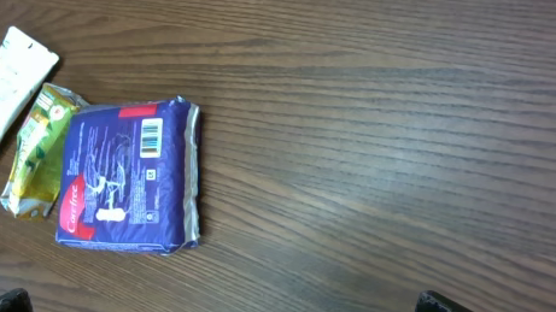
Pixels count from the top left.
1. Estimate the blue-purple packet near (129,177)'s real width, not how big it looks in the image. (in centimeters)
12.3cm
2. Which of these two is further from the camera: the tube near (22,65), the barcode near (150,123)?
The more distant is the tube.
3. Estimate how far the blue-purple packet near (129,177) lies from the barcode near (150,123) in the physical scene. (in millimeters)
It comes to 48mm.
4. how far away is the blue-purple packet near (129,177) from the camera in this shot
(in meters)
0.324m, roughly.
